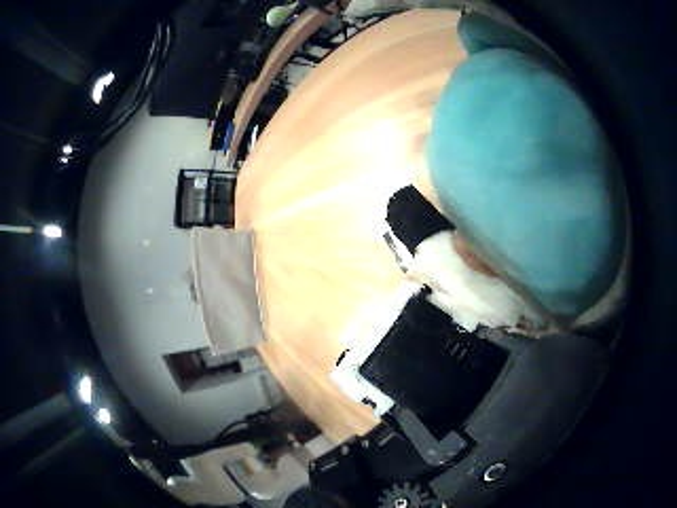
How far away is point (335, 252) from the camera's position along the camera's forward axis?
6.53 inches

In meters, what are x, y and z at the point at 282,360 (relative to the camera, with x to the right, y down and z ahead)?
(-0.133, 0.273, 0.331)

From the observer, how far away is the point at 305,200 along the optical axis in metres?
0.204

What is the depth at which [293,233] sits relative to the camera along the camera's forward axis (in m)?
0.234

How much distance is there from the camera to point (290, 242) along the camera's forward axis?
0.240m

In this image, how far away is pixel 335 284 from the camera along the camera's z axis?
169 mm

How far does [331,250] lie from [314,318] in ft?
0.330

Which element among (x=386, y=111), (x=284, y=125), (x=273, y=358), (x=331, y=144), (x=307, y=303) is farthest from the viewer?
(x=273, y=358)

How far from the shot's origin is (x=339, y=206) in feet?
0.517

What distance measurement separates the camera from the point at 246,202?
1.567ft

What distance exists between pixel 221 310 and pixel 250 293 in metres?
0.089

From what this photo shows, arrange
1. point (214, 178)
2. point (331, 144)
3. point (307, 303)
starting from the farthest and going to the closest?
1. point (214, 178)
2. point (307, 303)
3. point (331, 144)

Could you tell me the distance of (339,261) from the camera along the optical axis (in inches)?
6.38

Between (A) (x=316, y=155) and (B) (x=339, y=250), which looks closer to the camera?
(B) (x=339, y=250)

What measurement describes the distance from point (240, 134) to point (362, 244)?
0.590m

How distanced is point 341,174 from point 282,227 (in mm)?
150

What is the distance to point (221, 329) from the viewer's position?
32.2 centimetres

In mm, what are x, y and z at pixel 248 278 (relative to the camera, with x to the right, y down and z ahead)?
(-229, 74, 382)

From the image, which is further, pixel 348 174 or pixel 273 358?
pixel 273 358

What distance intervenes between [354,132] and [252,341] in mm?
511

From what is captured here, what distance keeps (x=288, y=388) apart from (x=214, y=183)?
2941 millimetres

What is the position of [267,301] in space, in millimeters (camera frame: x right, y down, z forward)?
(-164, 123, 353)

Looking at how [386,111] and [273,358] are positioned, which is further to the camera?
[273,358]
